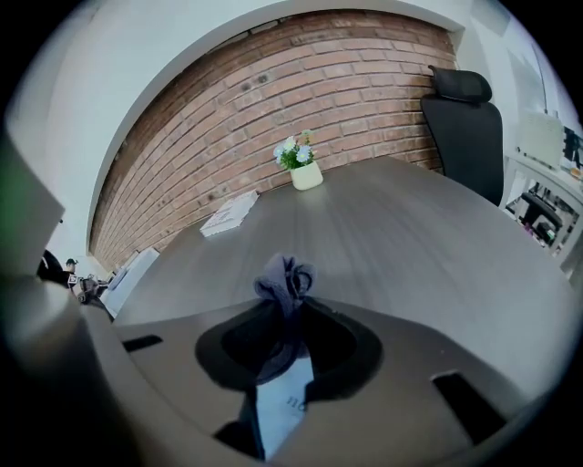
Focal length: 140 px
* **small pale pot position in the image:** (306, 176)
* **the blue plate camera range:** No blue plate in view
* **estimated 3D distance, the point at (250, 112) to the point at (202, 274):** 586mm
